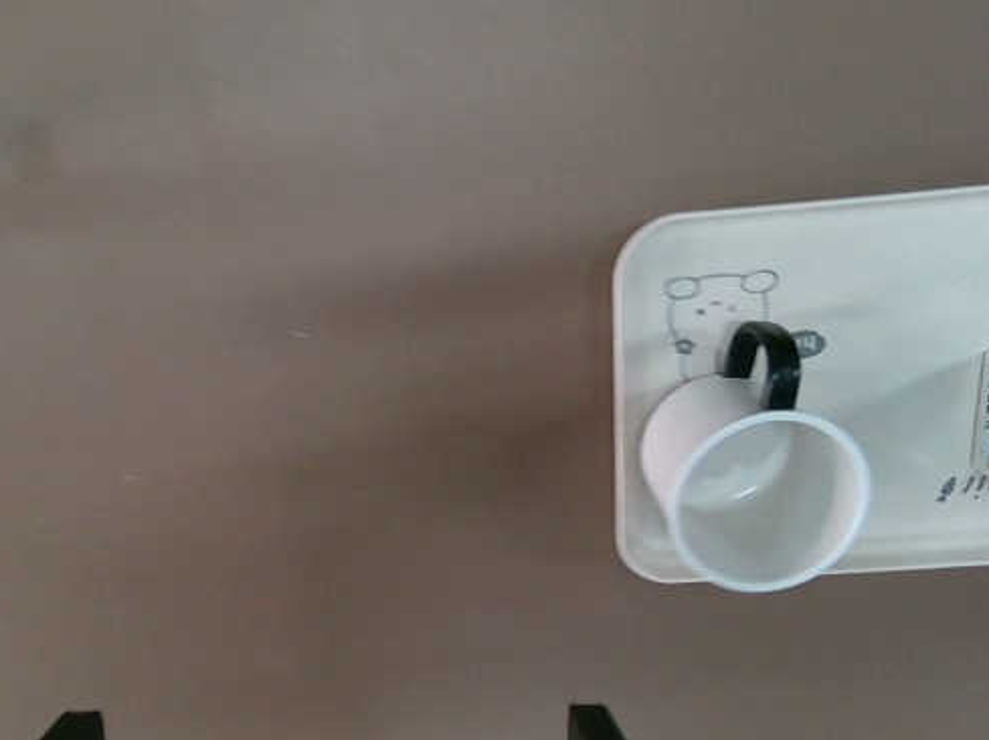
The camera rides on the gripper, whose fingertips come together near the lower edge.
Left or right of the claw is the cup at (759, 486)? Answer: Confirmed: right.
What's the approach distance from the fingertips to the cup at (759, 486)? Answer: Still 0.300 m.
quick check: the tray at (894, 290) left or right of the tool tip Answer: Easy: right.
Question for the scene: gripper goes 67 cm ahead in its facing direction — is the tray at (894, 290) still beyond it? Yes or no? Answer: no
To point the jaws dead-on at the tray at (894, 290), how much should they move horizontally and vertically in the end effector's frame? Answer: Move 0.283 m right and 0.115 m up.
